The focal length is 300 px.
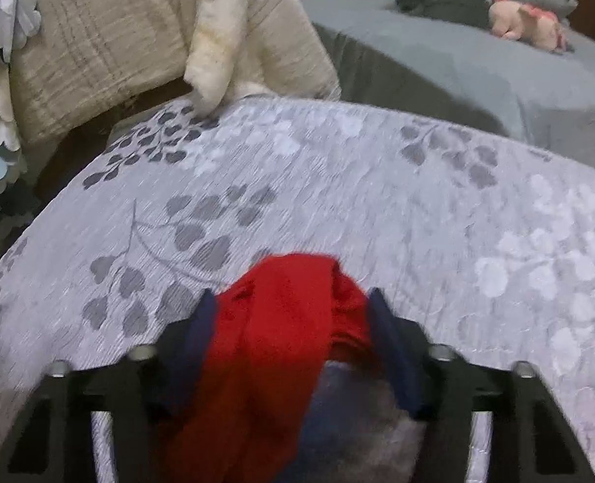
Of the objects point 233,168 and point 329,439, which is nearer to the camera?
point 329,439

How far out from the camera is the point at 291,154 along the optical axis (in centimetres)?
23.4

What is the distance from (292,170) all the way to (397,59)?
539 mm

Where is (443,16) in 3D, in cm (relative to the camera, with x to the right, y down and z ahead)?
(60.8, -90.2, 86.0)

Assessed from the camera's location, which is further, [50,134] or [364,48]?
[364,48]

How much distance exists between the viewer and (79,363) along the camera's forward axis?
13.7 centimetres

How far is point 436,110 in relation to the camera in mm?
485

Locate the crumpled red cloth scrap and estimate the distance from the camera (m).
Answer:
[272, 355], 0.090 m

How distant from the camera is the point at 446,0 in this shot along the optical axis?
79.8 centimetres

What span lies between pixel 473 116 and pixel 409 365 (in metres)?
0.47

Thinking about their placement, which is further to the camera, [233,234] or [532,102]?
[532,102]

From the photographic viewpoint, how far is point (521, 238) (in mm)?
149

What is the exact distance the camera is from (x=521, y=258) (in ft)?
0.46

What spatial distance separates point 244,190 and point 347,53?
796 mm

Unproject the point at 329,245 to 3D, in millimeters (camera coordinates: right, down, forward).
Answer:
(18, 2, 172)

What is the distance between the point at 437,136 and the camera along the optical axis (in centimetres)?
21.7

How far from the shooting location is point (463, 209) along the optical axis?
0.561 feet

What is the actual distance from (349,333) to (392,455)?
0.195ft
